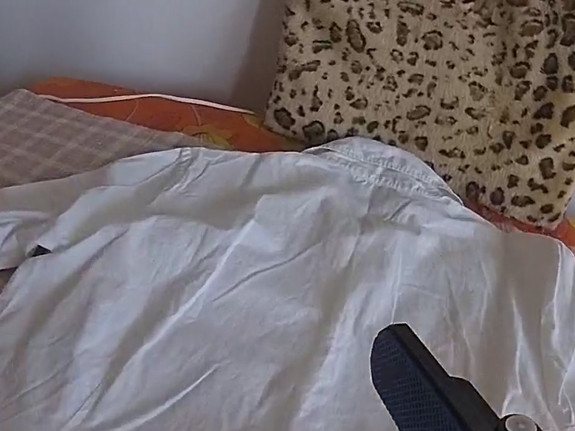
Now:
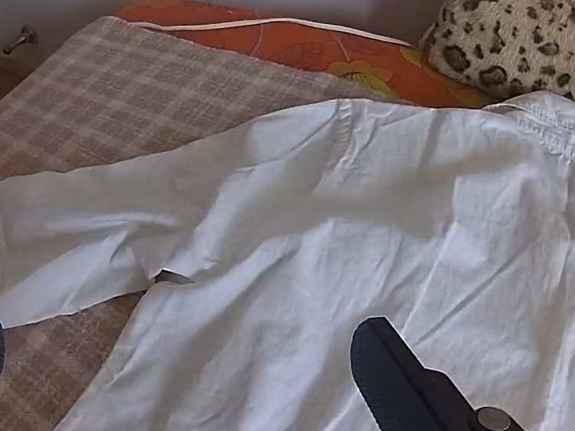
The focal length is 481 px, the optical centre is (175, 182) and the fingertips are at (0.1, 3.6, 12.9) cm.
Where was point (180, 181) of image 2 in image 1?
[55, 197]
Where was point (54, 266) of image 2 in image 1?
out of view
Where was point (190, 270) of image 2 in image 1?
[51, 245]
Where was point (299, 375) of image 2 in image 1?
[124, 313]
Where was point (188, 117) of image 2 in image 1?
[70, 161]
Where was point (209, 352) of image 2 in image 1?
[60, 297]
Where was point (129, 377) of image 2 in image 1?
[5, 318]
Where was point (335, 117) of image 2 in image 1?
[178, 160]
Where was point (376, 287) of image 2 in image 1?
[186, 260]
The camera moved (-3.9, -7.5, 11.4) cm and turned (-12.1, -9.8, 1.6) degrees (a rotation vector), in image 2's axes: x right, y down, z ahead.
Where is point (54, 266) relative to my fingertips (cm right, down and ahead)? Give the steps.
Match in image 1: out of view, so can't triangulate
Depth ≈ 29.8 cm
Right of the camera ≈ -7.7 cm
Down from the camera ≈ 5.4 cm
From the fingertips = (right, down, depth) − fingertips = (-7.7, 5.4, 29.8) − (0.1, 3.6, 12.9) = (-7.8, 1.8, 16.9) cm
Between the fingers? no
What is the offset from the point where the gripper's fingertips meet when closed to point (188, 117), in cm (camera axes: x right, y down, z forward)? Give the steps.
Match in image 1: (70, 161)
Lens distortion: small
Without the rotation = (70, 161) rotated by (12.1, 9.8, -1.6) degrees = (150, 60)
Shift in y = 60 − 117 = -57 px
Pixels from centre = 60 − 182 = -122 px
Depth = (focal length × move down − pixels from centre × move ahead) / shift = (481 × (-7.5) − (-122) × 11.4) / (-57) = (-3607.5 − (-1390.8)) / (-57) = -2216.7 / (-57) = 38.9 cm
Right of the camera = (x − centre x) × depth / focal length = (188 − 175) × 38.9 / 481 = 1.1 cm
Down from the camera = (y − centre y) × depth / focal length = (117 − 182) × 38.9 / 481 = -5.3 cm
From the fingertips = (right, down, depth) − fingertips = (1.1, -5.3, 38.9) − (0.1, 3.6, 12.9) = (1.0, -8.9, 26.0) cm
Between the fingers? no
